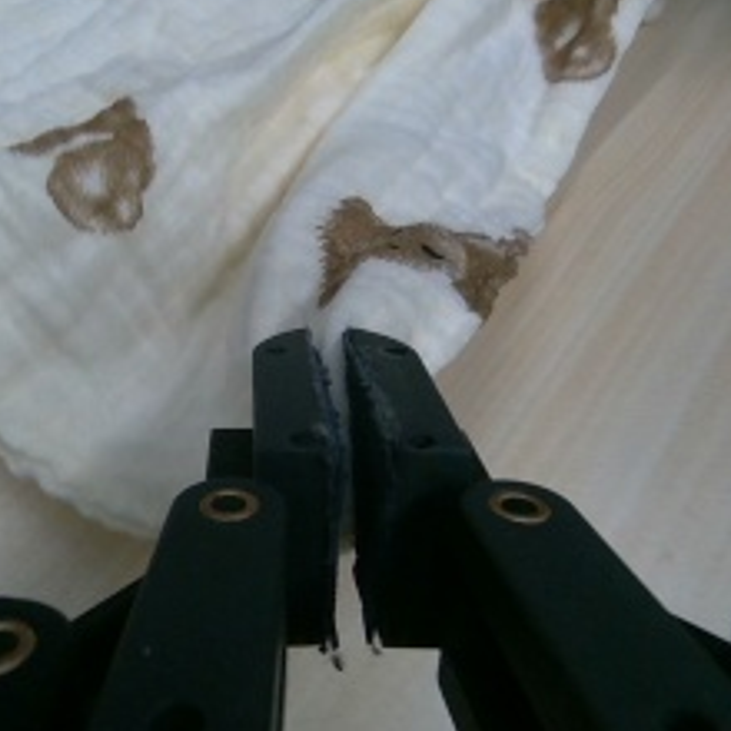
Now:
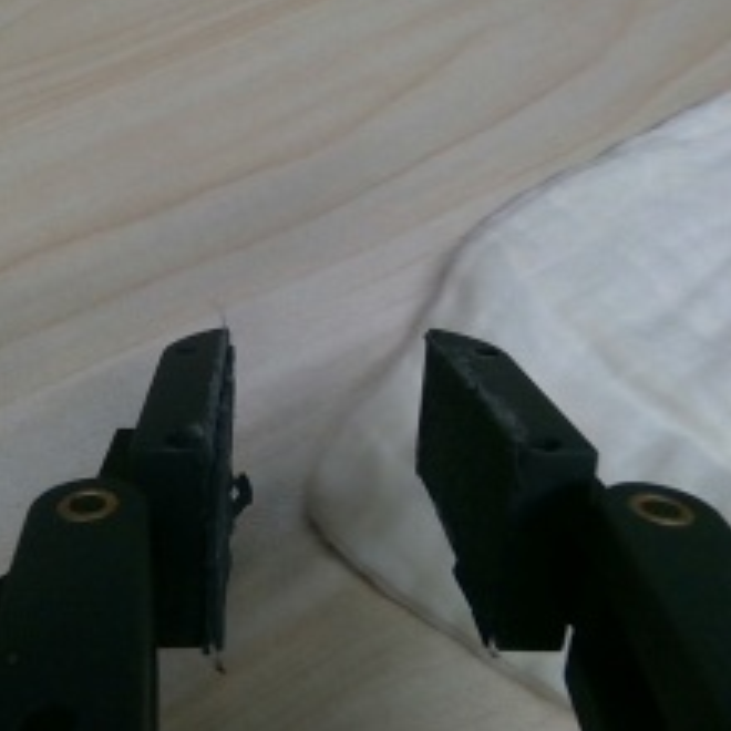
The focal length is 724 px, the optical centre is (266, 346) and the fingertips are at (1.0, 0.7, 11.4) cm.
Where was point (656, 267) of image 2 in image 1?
out of view
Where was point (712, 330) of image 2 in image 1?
[15, 97]
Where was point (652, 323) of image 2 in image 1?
out of view
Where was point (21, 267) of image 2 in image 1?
out of view
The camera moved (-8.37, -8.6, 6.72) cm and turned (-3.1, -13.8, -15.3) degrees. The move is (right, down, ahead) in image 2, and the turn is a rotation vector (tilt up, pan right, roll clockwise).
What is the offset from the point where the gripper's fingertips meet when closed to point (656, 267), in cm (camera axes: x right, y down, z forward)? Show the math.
Match in image 1: out of view, so can't triangulate
Depth by eye ≈ 14.1 cm
Right of the camera = (x - centre x) × depth / focal length = (656 - 266) × 14.1 / 724 = 7.6 cm
Down from the camera = (y - centre y) × depth / focal length = (267 - 346) × 14.1 / 724 = -1.5 cm
From the fingertips = (right, down, depth) - fingertips = (7.6, -1.5, 14.1) - (1.0, 0.7, 11.4) = (6.6, -2.2, 2.7) cm
Would closing now pinch that exact spot? no
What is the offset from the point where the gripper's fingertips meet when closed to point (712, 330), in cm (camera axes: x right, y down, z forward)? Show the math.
Match in image 1: (15, 97)
Lens distortion: small
Without the rotation = (15, 97) rotated by (3.1, 13.8, 15.3) degrees = (270, 30)
Shift in x = 270 - 712 = -442 px
Pixels from centre = 270 - 266 = 4 px
Depth = (focal length × move right - pixels from centre × move ahead) / shift = (724 × (-8.37) - 4 × 6.72) / (-442) = (-6059.88 - 26.88) / (-442) = -6086.76 / (-442) = 13.8 cm
Right of the camera = (x - centre x) × depth / focal length = (712 - 266) × 13.8 / 724 = 8.5 cm
Down from the camera = (y - centre y) × depth / focal length = (330 - 346) × 13.8 / 724 = -0.3 cm
From the fingertips = (right, down, depth) - fingertips = (8.5, -0.3, 13.8) - (1.0, 0.7, 11.4) = (7.5, -1.0, 2.4) cm
Would closing now pinch that exact spot? no
